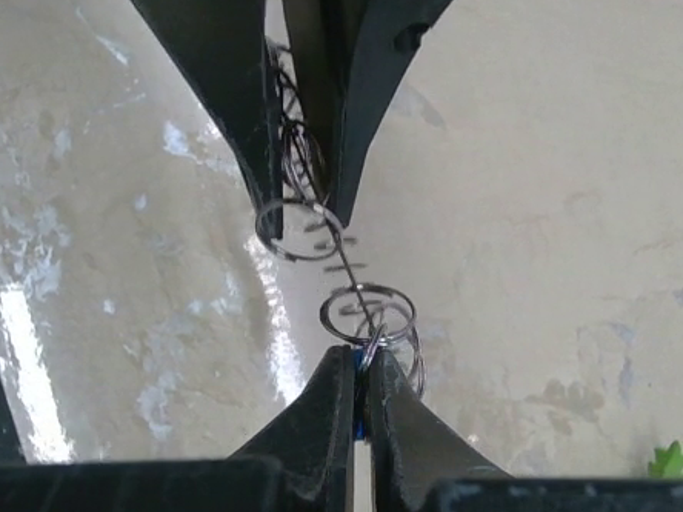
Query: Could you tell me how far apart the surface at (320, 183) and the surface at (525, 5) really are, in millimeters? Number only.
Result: 410
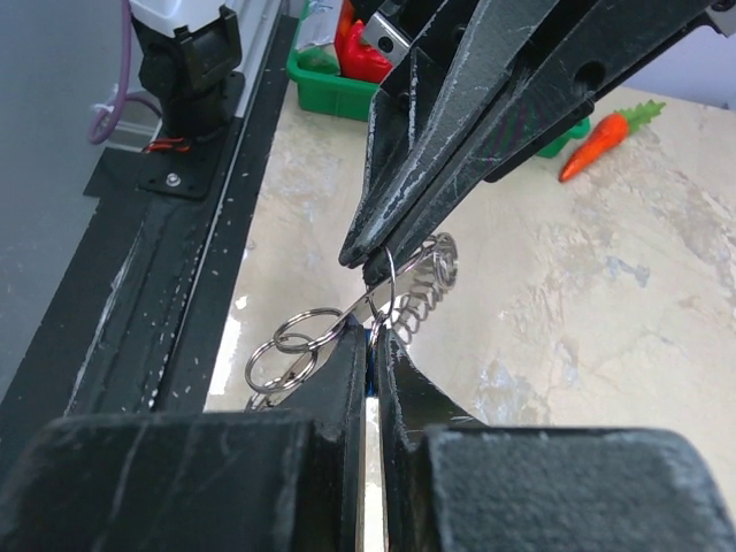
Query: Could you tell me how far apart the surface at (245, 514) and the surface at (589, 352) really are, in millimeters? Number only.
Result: 504
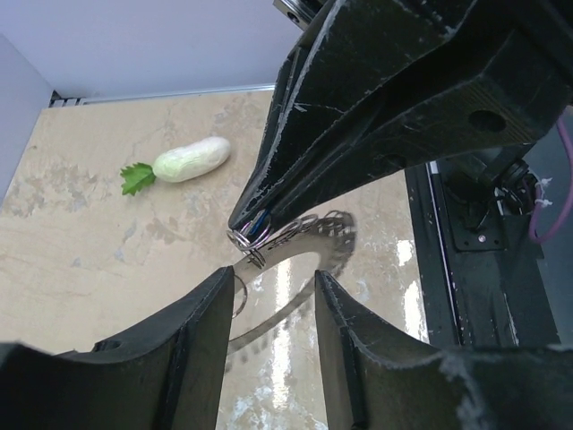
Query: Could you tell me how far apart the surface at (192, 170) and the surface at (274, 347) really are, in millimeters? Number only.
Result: 298
